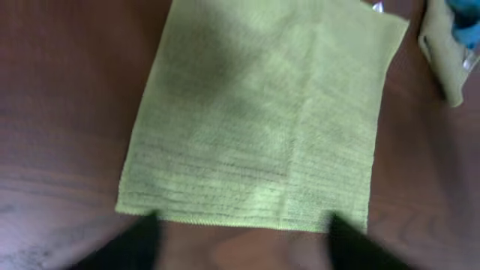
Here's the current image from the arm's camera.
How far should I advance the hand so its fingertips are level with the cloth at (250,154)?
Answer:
Close to 5.2 in.
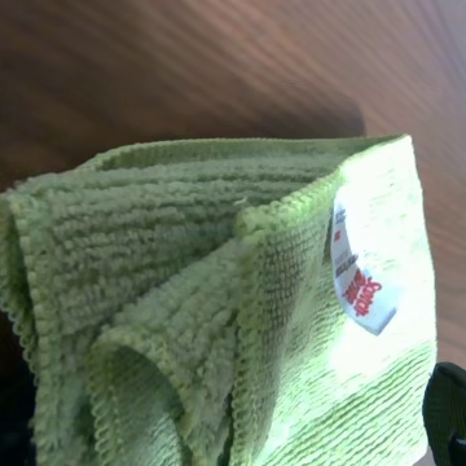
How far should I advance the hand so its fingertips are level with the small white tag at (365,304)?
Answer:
Close to 1.1 in.
